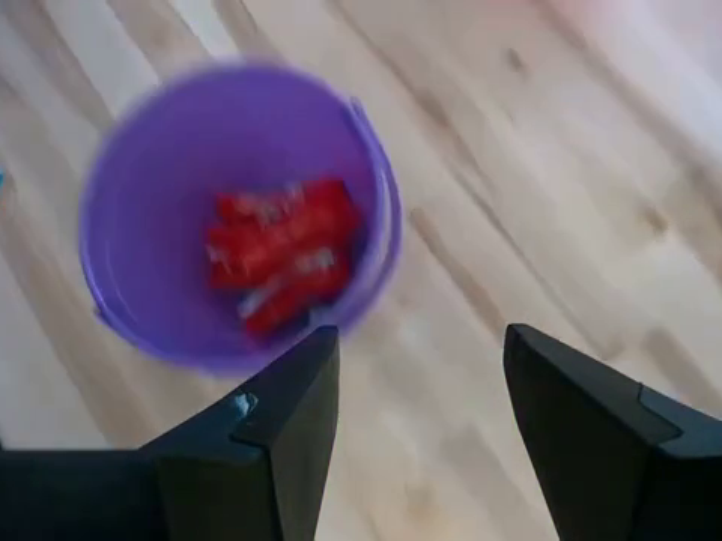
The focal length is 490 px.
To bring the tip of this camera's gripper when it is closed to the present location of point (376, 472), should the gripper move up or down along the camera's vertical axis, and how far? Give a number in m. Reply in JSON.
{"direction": "down", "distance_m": 0.109}

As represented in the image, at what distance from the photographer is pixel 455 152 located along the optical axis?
0.330 m

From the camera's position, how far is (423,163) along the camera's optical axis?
0.333 m

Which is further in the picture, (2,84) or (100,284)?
(2,84)

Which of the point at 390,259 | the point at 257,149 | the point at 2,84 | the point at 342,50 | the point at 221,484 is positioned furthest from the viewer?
the point at 2,84

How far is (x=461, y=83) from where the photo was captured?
0.337m

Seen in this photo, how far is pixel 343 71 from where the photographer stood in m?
0.353

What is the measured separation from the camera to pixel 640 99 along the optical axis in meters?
0.315

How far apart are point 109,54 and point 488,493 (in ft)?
1.372

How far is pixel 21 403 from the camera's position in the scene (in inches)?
13.86

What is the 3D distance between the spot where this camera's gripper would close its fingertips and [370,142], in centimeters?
13.3

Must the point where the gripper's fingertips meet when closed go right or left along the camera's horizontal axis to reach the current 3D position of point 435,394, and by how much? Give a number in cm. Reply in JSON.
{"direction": "right", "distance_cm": 3.1}

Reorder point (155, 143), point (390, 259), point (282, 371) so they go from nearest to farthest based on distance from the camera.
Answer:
point (282, 371) < point (390, 259) < point (155, 143)

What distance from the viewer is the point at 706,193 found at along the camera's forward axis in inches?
11.76

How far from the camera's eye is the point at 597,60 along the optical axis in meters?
0.323

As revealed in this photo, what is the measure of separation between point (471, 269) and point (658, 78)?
7.11 inches

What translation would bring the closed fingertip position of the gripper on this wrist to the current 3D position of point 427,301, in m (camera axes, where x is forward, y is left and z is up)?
(0.210, -0.027, -0.002)

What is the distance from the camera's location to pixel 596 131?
1.038 ft

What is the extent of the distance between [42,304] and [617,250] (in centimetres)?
39.7

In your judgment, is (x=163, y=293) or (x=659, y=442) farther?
(x=163, y=293)

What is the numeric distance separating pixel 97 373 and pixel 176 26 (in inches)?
10.39

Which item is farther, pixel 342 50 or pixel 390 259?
pixel 342 50

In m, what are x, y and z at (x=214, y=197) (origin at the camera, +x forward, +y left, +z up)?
(0.308, 0.090, 0.045)

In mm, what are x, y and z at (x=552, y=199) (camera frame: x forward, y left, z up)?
(315, -126, 47)

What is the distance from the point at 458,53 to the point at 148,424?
0.332m

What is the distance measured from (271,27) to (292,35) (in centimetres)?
1.8

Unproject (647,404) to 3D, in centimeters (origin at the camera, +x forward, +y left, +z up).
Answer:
(6.7, -4.1, -1.9)
